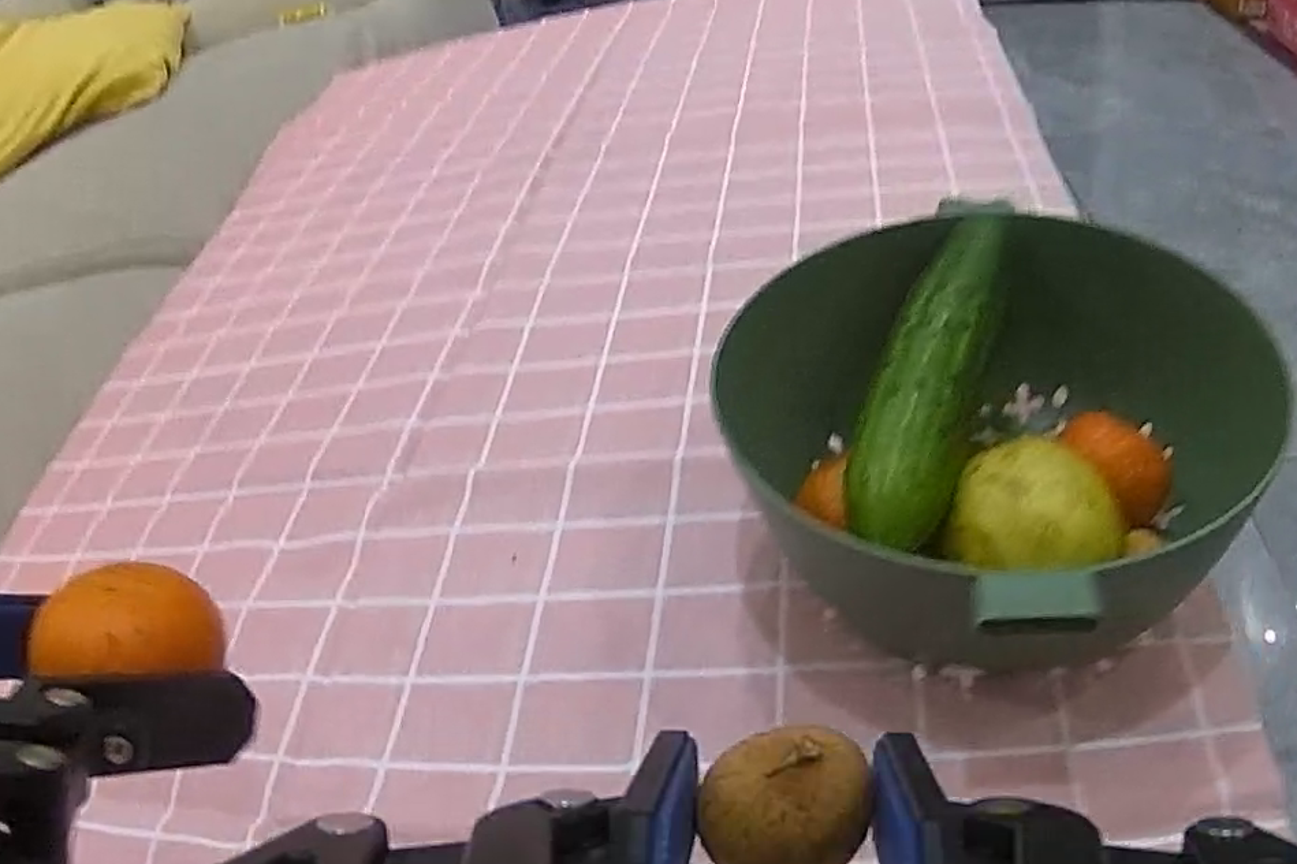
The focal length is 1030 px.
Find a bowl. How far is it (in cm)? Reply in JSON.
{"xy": [1110, 319], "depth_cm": 39.9}
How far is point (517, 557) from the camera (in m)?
0.41
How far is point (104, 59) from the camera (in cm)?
102.5
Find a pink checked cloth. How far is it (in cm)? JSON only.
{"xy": [410, 417], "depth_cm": 48.6}
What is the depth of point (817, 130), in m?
0.67
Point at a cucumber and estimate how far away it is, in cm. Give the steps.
Position in the image: (905, 454)
Opposite edges: (880, 359), (976, 392)
Span in the image = √((976 − 880)² + (392 − 359)²) = 102 px
Actual span ≈ 3.4 cm
Depth = focal length × actual span ÷ span in the image = 1030 × 3.4 ÷ 102 = 34.3 cm
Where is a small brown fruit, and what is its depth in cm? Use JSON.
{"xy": [783, 805], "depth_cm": 13.3}
